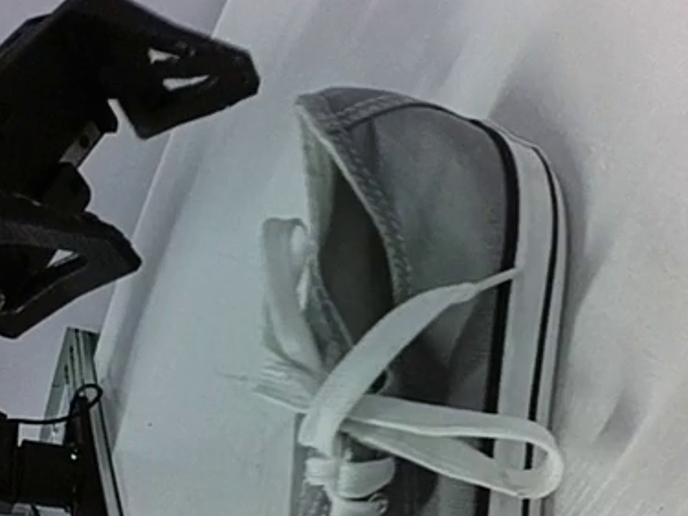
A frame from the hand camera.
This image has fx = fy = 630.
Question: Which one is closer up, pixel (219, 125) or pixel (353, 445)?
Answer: Pixel (353, 445)

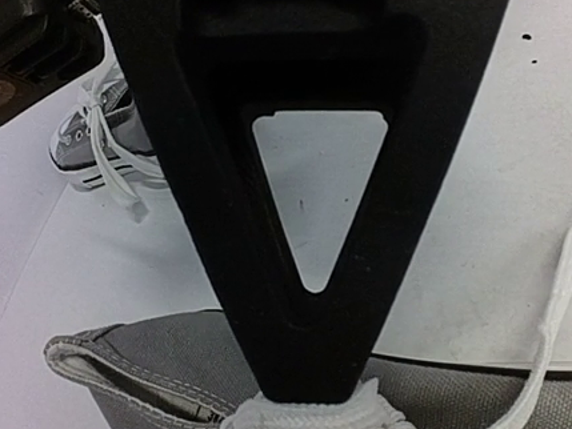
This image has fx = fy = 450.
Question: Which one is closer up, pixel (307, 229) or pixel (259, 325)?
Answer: Pixel (259, 325)

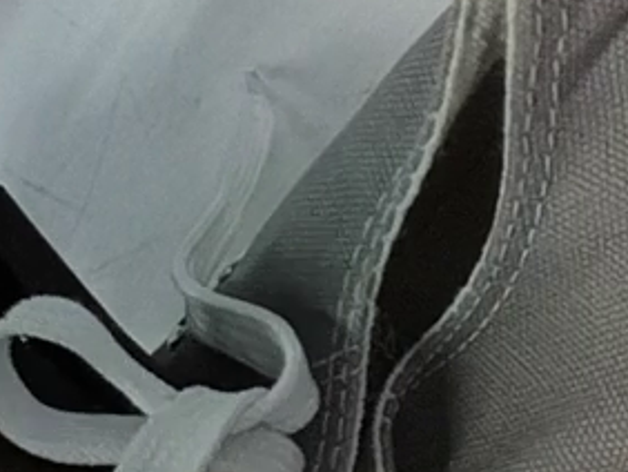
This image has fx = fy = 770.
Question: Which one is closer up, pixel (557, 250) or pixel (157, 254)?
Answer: Pixel (557, 250)

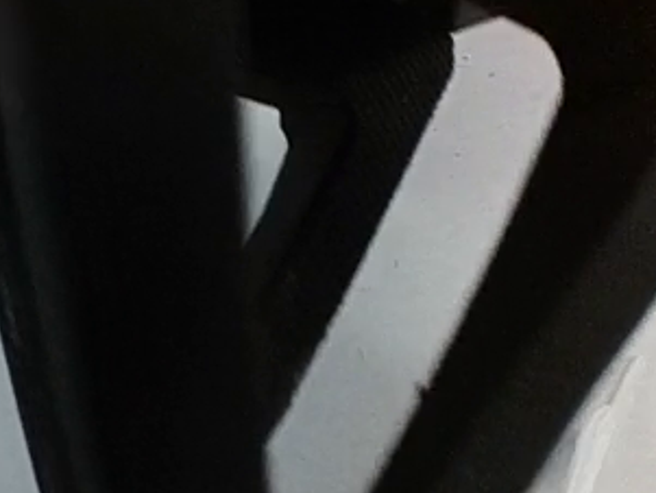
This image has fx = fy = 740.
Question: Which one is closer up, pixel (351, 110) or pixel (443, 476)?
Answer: Pixel (443, 476)

